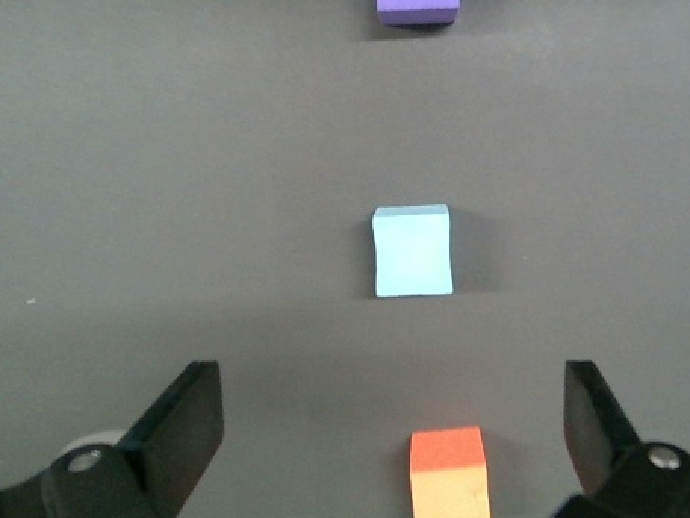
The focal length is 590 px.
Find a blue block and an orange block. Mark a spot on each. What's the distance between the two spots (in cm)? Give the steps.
Blue block: pixel (410, 234), depth ≈ 44.0 cm
Orange block: pixel (448, 461), depth ≈ 46.9 cm
Gap across the image ≈ 18.9 cm
Depth gap = 46.9 - 44.0 = 2.9 cm
Distance = √(gap across the image² + depth gap²) = √(18.9² + 2.9²) = 19.1 cm
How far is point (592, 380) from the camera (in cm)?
13.6
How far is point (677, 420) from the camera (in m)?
0.509
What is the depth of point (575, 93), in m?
0.489
